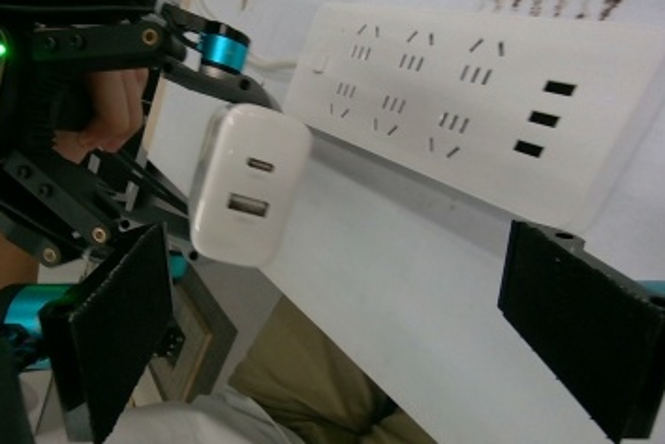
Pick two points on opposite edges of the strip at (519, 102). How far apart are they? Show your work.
Physical span ~ 21.4 cm
Endpoints: (304, 42), (644, 138)
Span in pixels = sqrt((644 - 304)**2 + (138 - 42)**2) = 353 px
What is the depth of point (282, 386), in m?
0.486
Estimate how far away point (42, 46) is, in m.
0.137
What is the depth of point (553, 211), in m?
0.172
